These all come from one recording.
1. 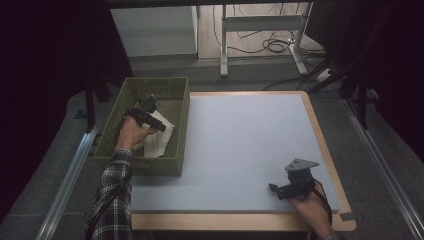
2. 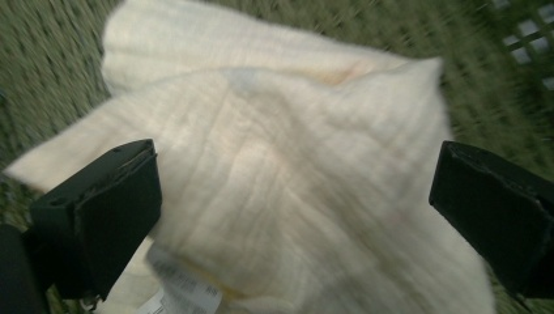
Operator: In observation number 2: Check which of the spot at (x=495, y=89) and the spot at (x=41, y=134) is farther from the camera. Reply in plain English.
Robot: Between the spot at (x=495, y=89) and the spot at (x=41, y=134), the more distant from the lens is the spot at (x=41, y=134).
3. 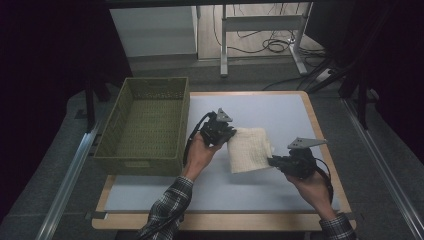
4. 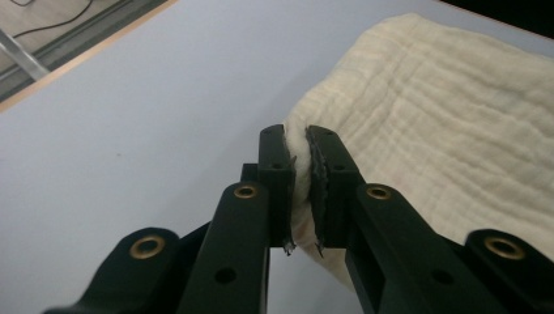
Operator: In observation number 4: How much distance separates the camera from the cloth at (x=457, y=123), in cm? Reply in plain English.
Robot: Along the camera's viewing axis, the cloth at (x=457, y=123) is 18.3 cm out.
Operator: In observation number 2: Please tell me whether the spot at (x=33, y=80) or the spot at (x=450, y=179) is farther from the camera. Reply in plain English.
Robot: Between the spot at (x=450, y=179) and the spot at (x=33, y=80), the one that lies farther from the camera is the spot at (x=33, y=80).
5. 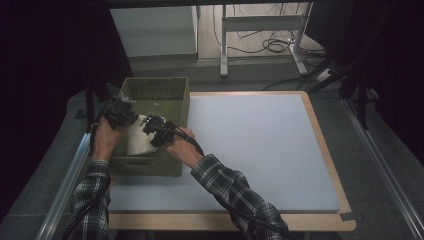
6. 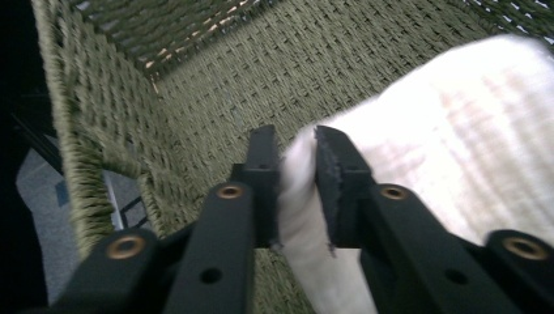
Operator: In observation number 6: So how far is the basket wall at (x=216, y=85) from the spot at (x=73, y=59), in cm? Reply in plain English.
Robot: The direct distance between the basket wall at (x=216, y=85) and the spot at (x=73, y=59) works out to 11.1 cm.
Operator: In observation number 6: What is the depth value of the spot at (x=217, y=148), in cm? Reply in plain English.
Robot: The range from the camera to the spot at (x=217, y=148) is 23.4 cm.
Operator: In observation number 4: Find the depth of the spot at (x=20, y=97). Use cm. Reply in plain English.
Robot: The picture puts the spot at (x=20, y=97) at a depth of 29.1 cm.
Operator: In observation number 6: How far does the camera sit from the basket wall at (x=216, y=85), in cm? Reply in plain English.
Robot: From where the picture was taken, the basket wall at (x=216, y=85) is about 25.4 cm away.
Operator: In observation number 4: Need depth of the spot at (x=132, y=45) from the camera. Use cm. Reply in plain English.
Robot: The spot at (x=132, y=45) has a depth from the camera of 30.9 cm.
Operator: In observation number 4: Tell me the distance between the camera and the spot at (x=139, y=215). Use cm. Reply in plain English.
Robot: In camera coordinates, the spot at (x=139, y=215) has a depth of 21.1 cm.
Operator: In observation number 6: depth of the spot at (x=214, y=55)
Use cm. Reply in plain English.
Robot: The camera sees the spot at (x=214, y=55) at a depth of 26.5 cm.
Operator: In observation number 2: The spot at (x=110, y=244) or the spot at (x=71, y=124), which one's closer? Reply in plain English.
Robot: Depth-wise, of the spot at (x=71, y=124) and the spot at (x=110, y=244), the nearer is the spot at (x=110, y=244).
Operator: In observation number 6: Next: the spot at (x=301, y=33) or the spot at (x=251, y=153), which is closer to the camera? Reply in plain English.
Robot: The nearer to the camera, of the spot at (x=301, y=33) and the spot at (x=251, y=153), is the spot at (x=251, y=153).
